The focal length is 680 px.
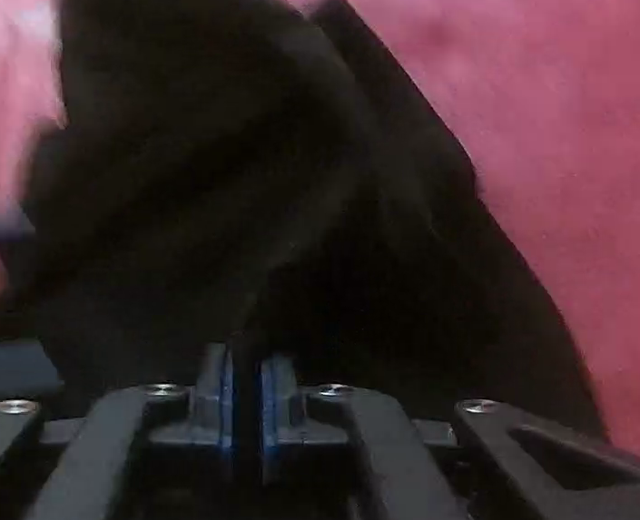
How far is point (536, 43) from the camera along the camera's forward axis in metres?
0.196

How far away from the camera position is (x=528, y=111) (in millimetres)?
191

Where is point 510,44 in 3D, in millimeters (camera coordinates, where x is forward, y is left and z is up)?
(201, -61, 67)

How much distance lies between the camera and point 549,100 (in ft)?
0.615

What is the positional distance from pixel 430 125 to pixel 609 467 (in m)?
0.131

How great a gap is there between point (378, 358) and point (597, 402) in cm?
5.7

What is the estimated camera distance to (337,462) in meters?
0.090

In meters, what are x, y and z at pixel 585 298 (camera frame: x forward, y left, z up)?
(0.165, -0.068, -0.011)

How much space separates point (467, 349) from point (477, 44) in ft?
0.349

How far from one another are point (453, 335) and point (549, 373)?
0.028 meters

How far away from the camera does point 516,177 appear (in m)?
0.187

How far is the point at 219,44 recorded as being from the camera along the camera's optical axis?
19.1 cm

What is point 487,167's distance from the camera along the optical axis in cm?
19.3

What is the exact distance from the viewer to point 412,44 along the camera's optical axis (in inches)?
8.79

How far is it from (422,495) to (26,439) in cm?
4.8

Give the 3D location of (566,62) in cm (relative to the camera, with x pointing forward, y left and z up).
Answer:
(18.8, -7.5, 5.8)

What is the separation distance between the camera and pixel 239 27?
0.618 feet

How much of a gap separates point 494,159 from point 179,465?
0.139 metres
